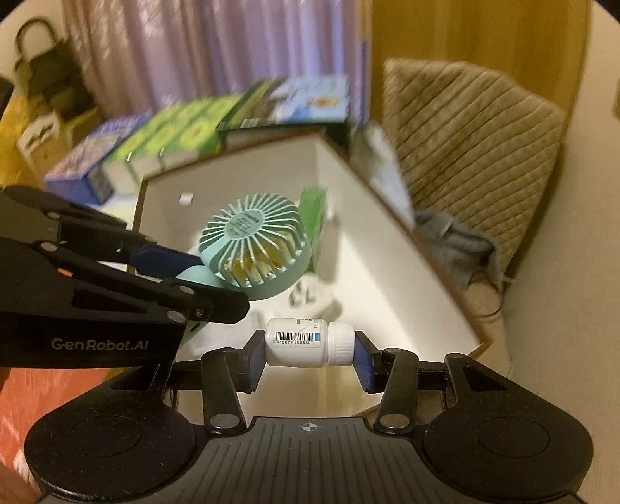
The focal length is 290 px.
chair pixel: 465,155
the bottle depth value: 12.3 cm
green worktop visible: no
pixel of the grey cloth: 453,237
